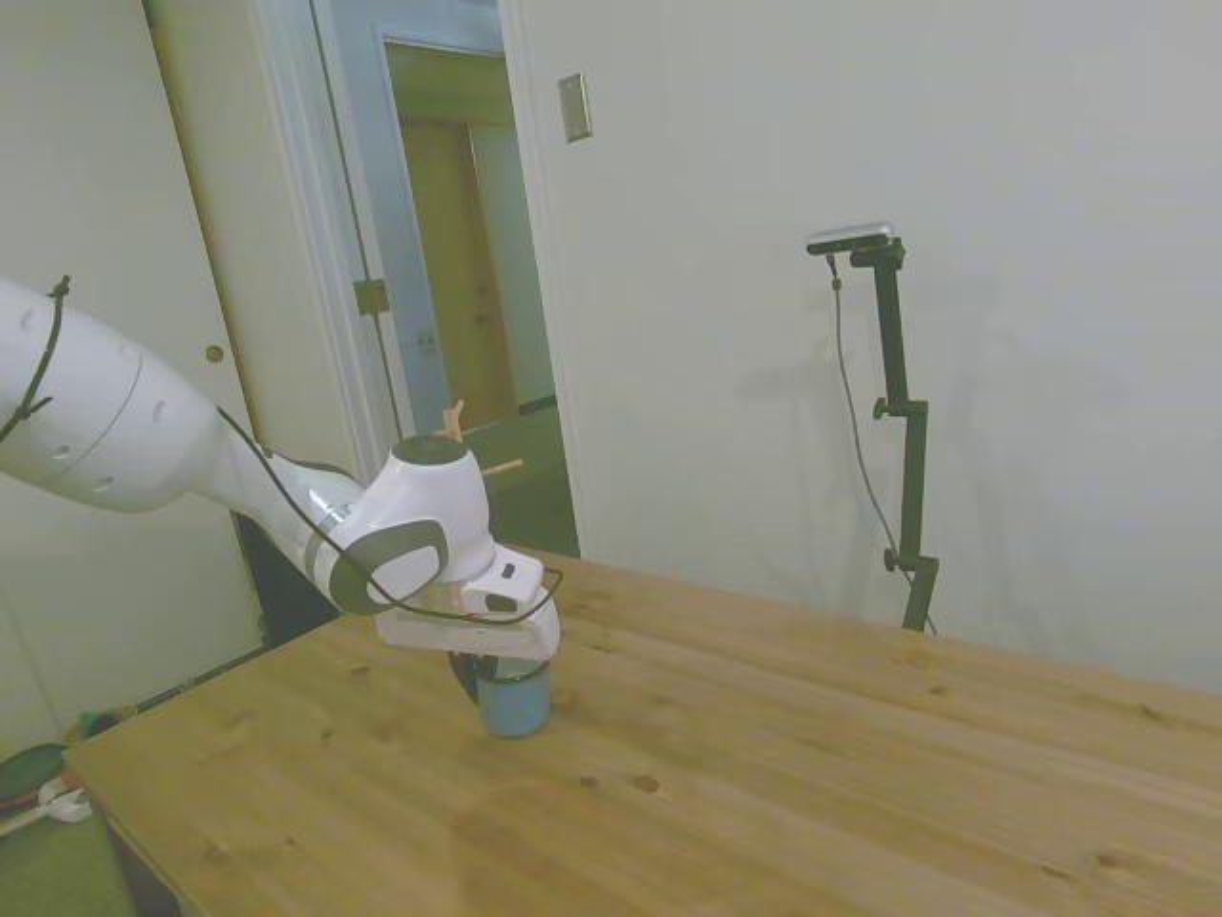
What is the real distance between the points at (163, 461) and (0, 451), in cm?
8.2
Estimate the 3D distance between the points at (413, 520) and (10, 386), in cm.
31.0
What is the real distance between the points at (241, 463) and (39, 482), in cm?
18.8
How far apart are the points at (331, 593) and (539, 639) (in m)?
0.226
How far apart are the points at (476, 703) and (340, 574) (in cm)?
30.9
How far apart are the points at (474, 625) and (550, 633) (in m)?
0.083
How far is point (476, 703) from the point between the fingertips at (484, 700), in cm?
1.4
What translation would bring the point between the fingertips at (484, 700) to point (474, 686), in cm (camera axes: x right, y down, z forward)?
-0.6, -2.4, -2.8
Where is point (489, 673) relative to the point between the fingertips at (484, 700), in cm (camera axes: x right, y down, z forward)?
1.4, -4.4, -4.4
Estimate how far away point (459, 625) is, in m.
0.792
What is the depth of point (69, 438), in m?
0.443
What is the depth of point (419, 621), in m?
0.800
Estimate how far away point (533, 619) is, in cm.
75.6
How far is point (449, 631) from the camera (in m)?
0.799
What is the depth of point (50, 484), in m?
0.464
